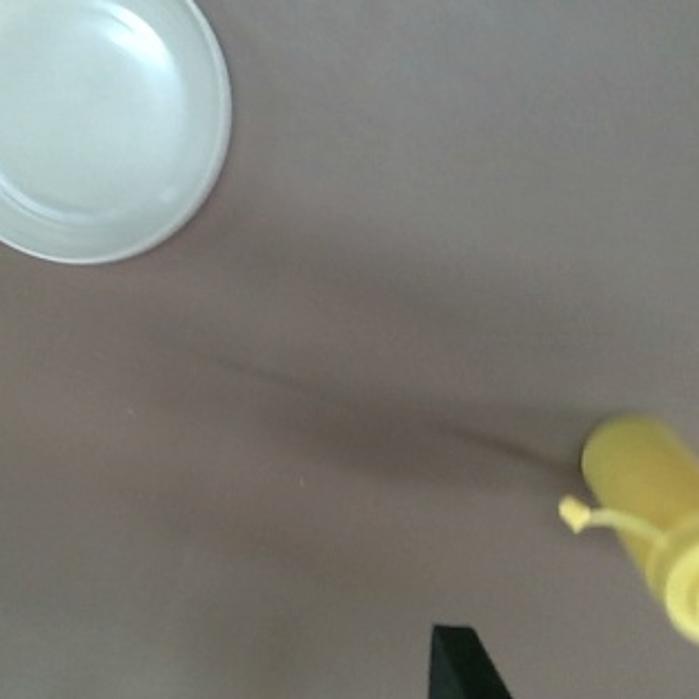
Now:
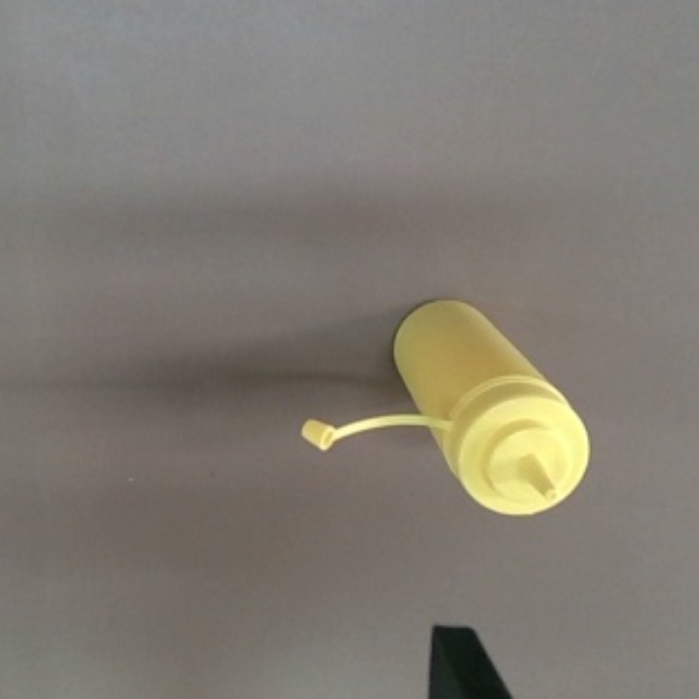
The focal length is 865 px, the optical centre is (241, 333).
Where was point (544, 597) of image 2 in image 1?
out of view
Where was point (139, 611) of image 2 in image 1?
[260, 599]
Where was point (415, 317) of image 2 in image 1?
[619, 423]
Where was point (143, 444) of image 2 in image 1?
[326, 453]
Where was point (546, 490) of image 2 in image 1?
out of view
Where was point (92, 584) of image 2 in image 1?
[229, 561]
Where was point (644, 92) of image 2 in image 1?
out of view
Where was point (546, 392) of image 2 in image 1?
out of view
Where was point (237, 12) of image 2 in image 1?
[563, 106]
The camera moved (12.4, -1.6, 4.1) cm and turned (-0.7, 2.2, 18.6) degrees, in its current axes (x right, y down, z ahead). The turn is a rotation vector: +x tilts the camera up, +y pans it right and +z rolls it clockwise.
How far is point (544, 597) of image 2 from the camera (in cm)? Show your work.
In image 1: out of view, so can't triangulate
Estimated depth ≈ 61.1 cm
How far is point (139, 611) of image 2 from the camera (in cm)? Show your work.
In image 1: (260, 599)
Lens distortion: small
Without the rotation = (260, 599) rotated by (0.7, -2.2, -18.6) degrees = (309, 573)
Shift in x = 309 - 139 = 170 px
Pixels from centre = 309 - 241 = 68 px
Depth = (focal length * move right - pixels from centre * move ahead) / shift = (865 * 12.4 - 68 * 4.1) / 170 = (10726 - 278.8) / 170 = 10447.2 / 170 = 61.5 cm
